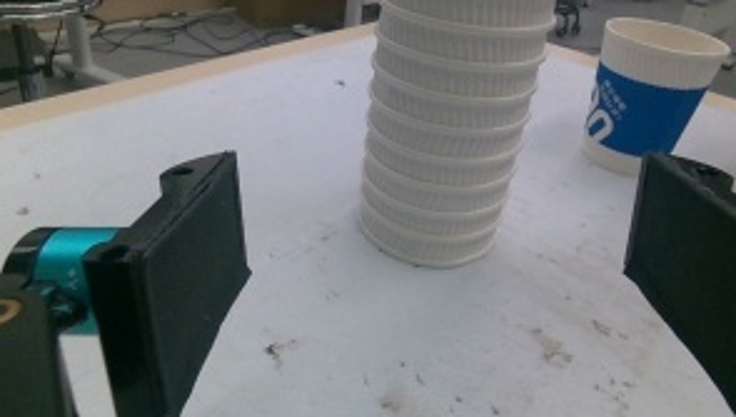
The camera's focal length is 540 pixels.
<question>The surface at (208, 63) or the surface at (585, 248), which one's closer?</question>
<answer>surface at (585, 248)</answer>
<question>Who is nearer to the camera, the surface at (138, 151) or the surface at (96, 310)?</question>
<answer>surface at (96, 310)</answer>
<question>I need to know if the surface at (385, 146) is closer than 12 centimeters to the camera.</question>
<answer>nope</answer>
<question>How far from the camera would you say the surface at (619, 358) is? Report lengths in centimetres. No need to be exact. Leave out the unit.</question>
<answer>23</answer>
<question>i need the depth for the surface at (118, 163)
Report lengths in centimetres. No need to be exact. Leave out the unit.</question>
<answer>32</answer>
